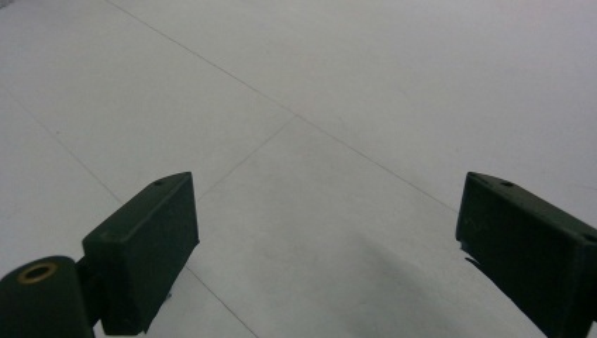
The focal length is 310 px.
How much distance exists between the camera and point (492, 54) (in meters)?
0.216

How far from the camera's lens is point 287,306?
0.373 ft

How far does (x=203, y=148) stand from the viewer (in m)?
0.154

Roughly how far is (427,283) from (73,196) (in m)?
0.155

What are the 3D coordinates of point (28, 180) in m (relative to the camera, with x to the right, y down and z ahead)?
(-0.122, 0.006, 0.138)

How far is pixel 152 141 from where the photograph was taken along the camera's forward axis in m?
0.155

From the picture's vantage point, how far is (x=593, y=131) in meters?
0.177

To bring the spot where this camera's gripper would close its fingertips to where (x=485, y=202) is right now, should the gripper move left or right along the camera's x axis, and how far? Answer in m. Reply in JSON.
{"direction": "right", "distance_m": 0.041}

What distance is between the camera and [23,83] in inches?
6.84

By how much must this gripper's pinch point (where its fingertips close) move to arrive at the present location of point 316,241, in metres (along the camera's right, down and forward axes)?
(-0.001, 0.024, 0.016)

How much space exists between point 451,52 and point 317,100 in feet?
0.364

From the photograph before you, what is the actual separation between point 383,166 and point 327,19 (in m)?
0.138

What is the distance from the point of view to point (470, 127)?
173 mm

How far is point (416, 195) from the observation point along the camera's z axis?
145mm

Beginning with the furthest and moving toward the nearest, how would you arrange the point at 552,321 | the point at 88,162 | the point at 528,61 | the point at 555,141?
the point at 528,61 → the point at 555,141 → the point at 88,162 → the point at 552,321

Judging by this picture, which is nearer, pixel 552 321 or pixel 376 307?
pixel 552 321

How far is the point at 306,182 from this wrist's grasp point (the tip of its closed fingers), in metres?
0.033

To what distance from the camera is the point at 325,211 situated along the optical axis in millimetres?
137

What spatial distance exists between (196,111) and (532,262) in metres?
0.156

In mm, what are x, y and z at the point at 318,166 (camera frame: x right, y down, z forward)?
(10, -1, 151)

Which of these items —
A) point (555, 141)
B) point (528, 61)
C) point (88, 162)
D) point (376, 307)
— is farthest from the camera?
point (528, 61)

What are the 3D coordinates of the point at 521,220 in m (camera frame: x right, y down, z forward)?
(0.051, 0.012, 0.069)

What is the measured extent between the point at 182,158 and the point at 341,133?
82 millimetres

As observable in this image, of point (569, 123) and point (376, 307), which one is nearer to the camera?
point (376, 307)

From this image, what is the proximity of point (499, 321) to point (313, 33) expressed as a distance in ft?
0.646

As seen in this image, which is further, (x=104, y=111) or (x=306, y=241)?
(x=104, y=111)

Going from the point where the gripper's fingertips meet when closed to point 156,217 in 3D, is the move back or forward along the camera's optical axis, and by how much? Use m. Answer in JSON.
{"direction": "back", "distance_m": 0.043}
